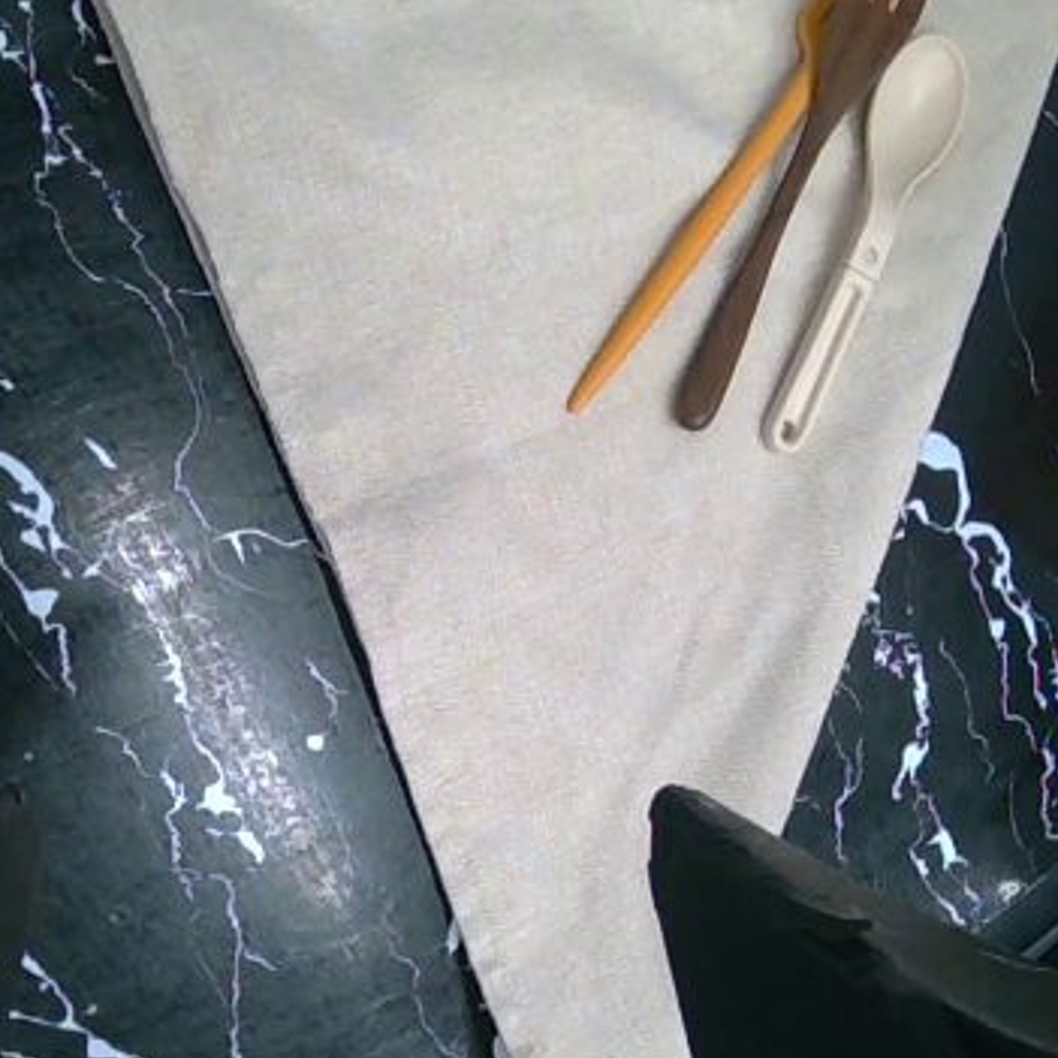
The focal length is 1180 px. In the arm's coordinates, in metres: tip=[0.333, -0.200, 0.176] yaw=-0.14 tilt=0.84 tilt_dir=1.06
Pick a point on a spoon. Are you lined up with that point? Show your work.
Spoon: pixel (914, 122)
Going straight down, the gripper lands at: (112, 666)
Error right in the picture ≈ 0.241 m
Error up in the picture ≈ 0.162 m
Picture right, in the arm's axes = (cos(yaw), sin(yaw)) = (cos(-0.14), sin(-0.14)) = (0.990, -0.140)
Picture up, in the arm's axes = (-sin(yaw), cos(yaw)) = (0.140, 0.990)
Move = error right × picture right + error up × picture up = 0.241 × (0.990, -0.140) + 0.162 × (0.140, 0.990) = (0.261, 0.127) m
Target = tip + move = (0.333, -0.200) + (0.261, 0.127) = (0.594, -0.073) m
Length of the move = √(0.261² + 0.127²) = 0.290 m
Lined up (within 0.02 m)? 0.290 ≥ 0.02, so no
